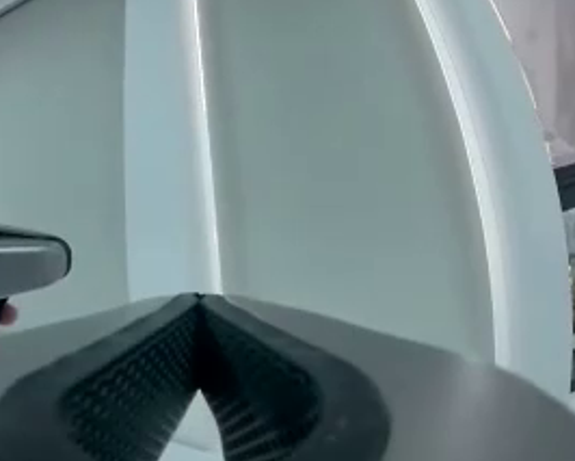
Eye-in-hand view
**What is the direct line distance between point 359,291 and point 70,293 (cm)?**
98.0 centimetres

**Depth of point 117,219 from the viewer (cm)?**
102.1 centimetres

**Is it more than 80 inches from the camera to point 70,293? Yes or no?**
no

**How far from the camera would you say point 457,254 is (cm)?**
87.2 centimetres

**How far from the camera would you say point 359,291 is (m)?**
0.927 metres

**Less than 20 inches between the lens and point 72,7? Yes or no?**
no

